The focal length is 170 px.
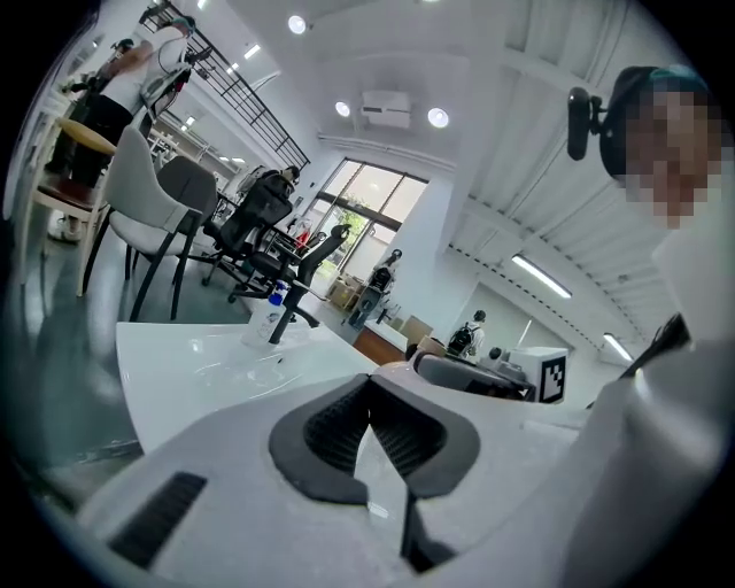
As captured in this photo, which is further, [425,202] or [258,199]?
[425,202]

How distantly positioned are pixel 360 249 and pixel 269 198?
3948mm

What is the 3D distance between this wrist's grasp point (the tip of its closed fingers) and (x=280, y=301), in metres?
0.343

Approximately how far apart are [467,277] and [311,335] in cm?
416.9

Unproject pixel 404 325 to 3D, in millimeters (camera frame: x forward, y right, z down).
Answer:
(4050, 894, 892)

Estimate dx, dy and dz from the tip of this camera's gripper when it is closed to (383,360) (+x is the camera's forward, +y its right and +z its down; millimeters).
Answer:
(1265, 121, 543)

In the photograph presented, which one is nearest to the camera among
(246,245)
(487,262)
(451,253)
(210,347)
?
(210,347)

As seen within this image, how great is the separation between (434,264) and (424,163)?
128.64 inches

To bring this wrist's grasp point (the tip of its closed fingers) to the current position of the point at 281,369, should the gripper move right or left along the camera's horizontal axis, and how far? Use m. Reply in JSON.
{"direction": "left", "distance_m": 0.221}

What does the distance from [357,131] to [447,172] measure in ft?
11.106

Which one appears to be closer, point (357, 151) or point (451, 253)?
point (451, 253)

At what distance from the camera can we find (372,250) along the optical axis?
5.002 m

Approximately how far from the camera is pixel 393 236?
15.961 feet

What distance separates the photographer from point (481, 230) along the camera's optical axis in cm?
262.3

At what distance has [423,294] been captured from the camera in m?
4.067

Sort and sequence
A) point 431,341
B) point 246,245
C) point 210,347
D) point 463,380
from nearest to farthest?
point 463,380, point 431,341, point 210,347, point 246,245

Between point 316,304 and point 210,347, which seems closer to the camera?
point 210,347

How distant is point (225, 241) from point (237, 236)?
0.109 metres

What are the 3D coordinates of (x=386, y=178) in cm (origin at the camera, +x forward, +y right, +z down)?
(521.9, 63.4, -368.1)

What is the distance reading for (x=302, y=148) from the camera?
5256 mm

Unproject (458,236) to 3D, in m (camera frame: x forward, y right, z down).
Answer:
(3.289, 1.900, -1.094)

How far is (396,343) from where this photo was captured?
139.0 cm

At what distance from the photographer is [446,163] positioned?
4002 millimetres

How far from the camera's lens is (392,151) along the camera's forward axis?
4.607m

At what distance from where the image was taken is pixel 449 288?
392.4 cm

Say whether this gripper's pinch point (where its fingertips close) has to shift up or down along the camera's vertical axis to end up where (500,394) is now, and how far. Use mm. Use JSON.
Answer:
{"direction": "down", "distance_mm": 54}

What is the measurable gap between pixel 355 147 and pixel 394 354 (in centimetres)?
687.6
